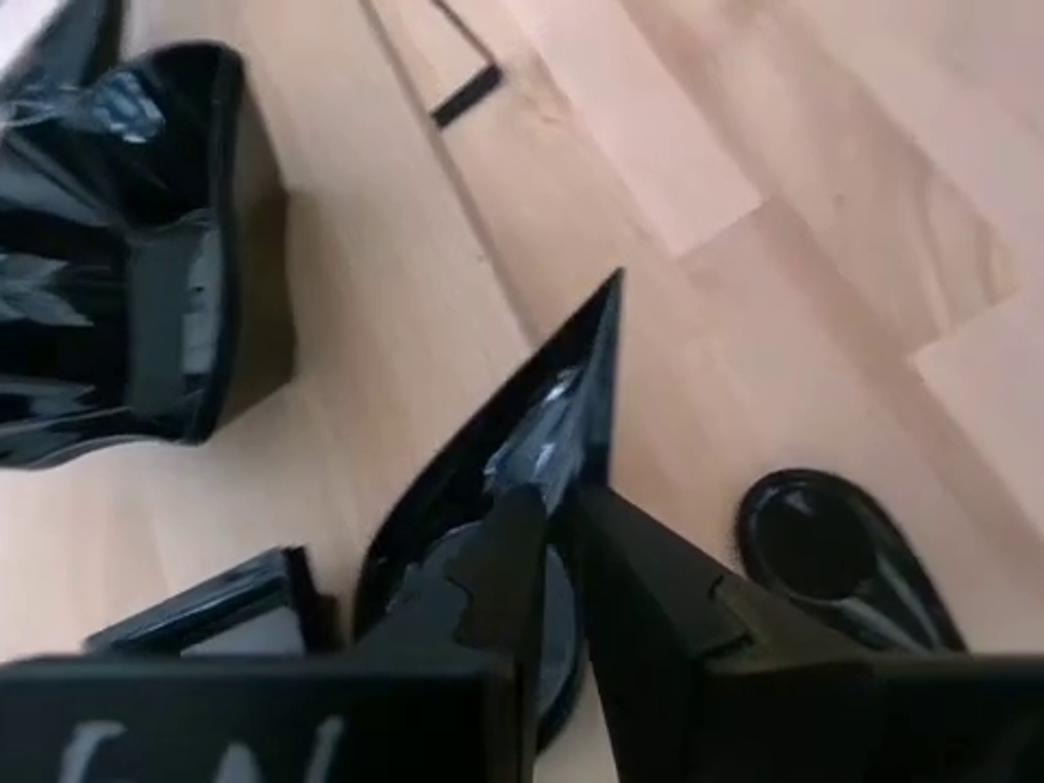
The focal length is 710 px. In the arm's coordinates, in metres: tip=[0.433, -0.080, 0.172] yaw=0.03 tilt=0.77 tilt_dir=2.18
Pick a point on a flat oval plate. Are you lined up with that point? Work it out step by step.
Flat oval plate: at (831, 542)
Where the gripper would land if lowered vertically: (755, 562)
Offset right in the image ≈ 0.026 m
Offset up in the image ≈ 0.005 m
Image right, in the arm's axes = (cos(yaw), sin(yaw)) = (cos(0.03), sin(0.03)) = (1.000, 0.030)
Image up, in the arm's axes = (-sin(yaw), cos(yaw)) = (-0.030, 1.000)
Move = offset right * image right + offset up * image up = 0.026 * (1.000, 0.030) + 0.005 * (-0.030, 1.000) = (0.026, 0.006) m
Goal = tip + move = (0.433, -0.080) + (0.026, 0.006) = (0.459, -0.074) m
Distance to move = sqrt(0.026^2 + 0.006^2) = 0.027 m
Lined up (within 0.02 m)? 0.027 >= 0.02, so no
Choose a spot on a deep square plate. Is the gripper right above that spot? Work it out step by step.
Deep square plate: at (125, 240)
Where the gripper would land if lowered vertically: (755, 562)
Offset right in the image ≈ -0.130 m
Offset up in the image ≈ 0.083 m
Image right, in the arm's axes = (cos(yaw), sin(yaw)) = (cos(0.03), sin(0.03)) = (1.000, 0.030)
Image up, in the arm's axes = (-sin(yaw), cos(yaw)) = (-0.030, 1.000)
Move = offset right * image right + offset up * image up = -0.130 * (1.000, 0.030) + 0.083 * (-0.030, 1.000) = (-0.132, 0.079) m
Goal = tip + move = (0.433, -0.080) + (-0.132, 0.079) = (0.301, -0.001) m
Distance to move = sqrt((-0.132)^2 + 0.079^2) = 0.154 m
Lined up (within 0.02 m)? 0.154 >= 0.02, so no
